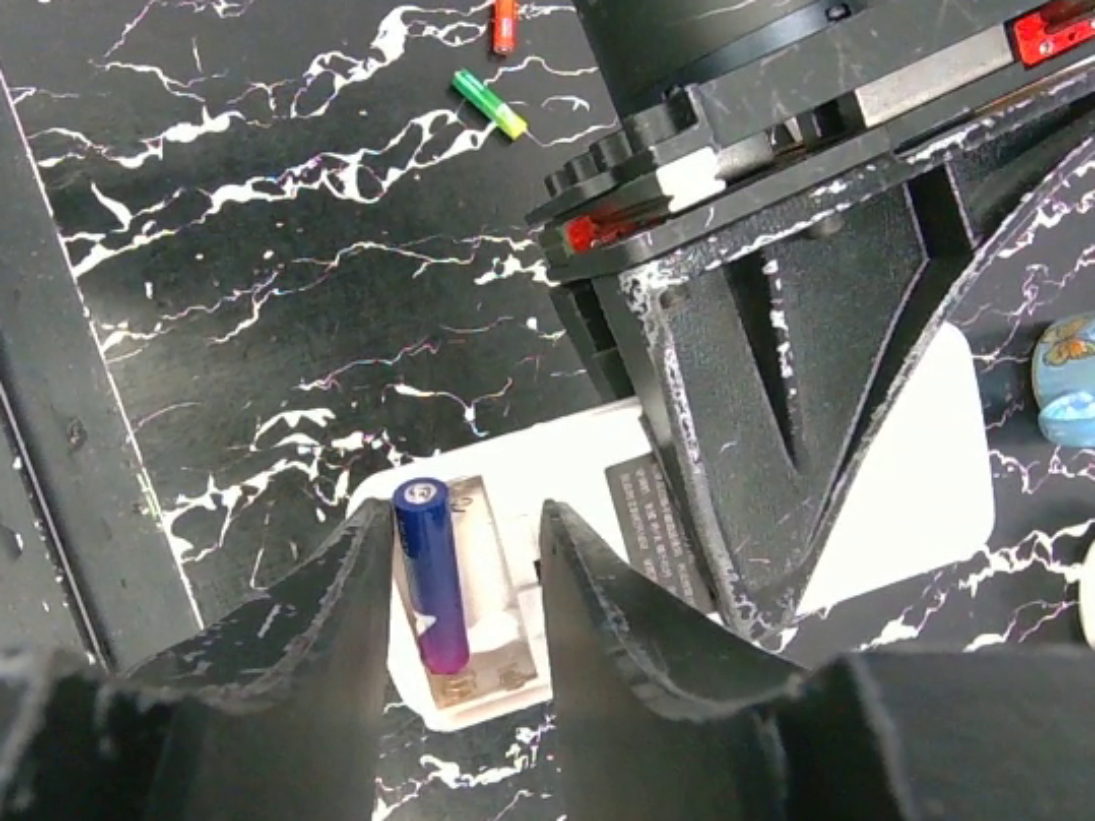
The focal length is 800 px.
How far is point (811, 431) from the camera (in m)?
0.150
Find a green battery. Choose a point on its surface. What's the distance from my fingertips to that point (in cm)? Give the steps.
Where the fingertips would meet: pixel (469, 521), depth ~ 14.9 cm
Green battery: pixel (486, 102), depth ~ 39.8 cm
Ahead = object depth - fingertip depth = 39.8 - 14.9 = 24.9 cm
Right of the fingertips ~ 0.5 cm
Down from the fingertips ~ -17.7 cm
Straight-line distance = sqrt(ahead**2 + right**2 + down**2) = sqrt(24.9**2 + 0.5**2 + (-17.7)**2) = 30.6 cm
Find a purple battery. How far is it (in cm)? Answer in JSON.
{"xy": [423, 511], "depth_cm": 14.1}
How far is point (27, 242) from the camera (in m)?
0.334
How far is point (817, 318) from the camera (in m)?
0.146
